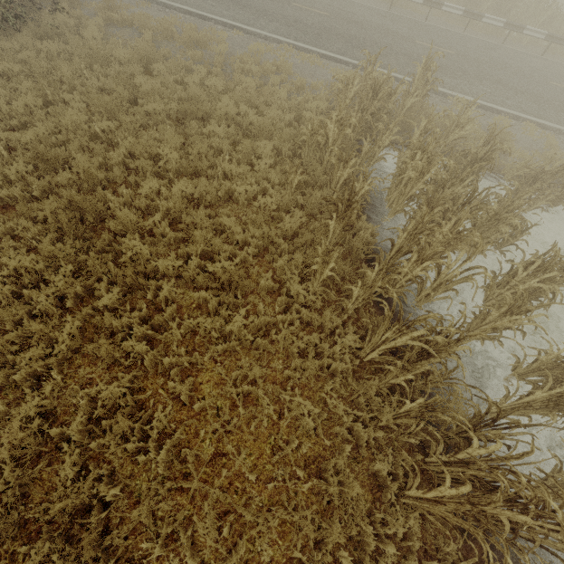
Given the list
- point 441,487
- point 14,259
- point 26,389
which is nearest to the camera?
point 441,487

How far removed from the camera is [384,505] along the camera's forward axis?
4084 mm

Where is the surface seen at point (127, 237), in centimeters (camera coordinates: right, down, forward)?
(-298, -85, 559)

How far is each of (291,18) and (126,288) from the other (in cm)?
1385

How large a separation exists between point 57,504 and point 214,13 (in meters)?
16.0

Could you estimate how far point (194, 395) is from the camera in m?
4.55

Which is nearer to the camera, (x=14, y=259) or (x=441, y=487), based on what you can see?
(x=441, y=487)

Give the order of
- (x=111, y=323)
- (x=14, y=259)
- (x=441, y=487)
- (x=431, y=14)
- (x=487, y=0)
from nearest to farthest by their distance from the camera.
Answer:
(x=441, y=487) → (x=111, y=323) → (x=14, y=259) → (x=487, y=0) → (x=431, y=14)

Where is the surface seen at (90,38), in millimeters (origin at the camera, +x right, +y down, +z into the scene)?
(-6178, -7835, 9387)

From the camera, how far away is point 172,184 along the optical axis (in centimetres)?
633

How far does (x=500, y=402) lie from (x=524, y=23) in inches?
828

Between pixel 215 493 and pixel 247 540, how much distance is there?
684 millimetres

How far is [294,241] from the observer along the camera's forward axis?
6.05 metres

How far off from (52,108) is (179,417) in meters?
8.36

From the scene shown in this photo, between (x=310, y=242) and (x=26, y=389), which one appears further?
(x=310, y=242)

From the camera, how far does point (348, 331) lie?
208 inches

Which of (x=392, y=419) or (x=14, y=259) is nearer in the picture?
(x=392, y=419)

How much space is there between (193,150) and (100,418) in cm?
575

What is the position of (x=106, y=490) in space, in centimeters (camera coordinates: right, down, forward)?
(-218, 259, 357)

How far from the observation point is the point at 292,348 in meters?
4.89

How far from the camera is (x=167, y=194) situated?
637cm

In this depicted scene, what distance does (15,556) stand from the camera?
339cm

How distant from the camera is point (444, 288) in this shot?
17.9ft
